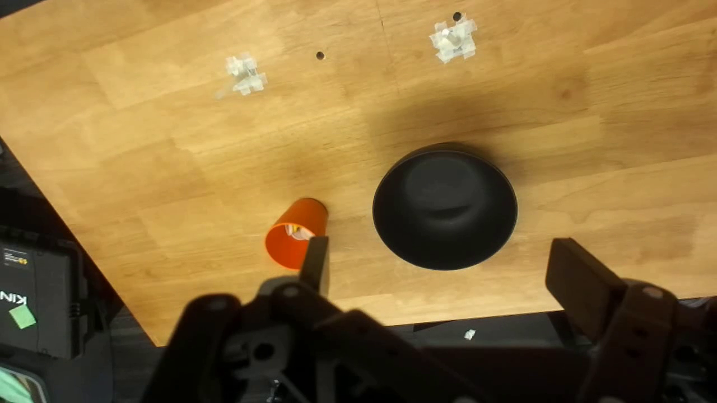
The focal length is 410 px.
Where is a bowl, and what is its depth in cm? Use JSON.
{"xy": [445, 207], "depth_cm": 55.7}
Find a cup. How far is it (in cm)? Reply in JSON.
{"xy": [288, 246], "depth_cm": 58.0}
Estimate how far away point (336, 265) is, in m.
0.645
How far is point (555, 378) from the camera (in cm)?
8.6
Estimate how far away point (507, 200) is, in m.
0.487
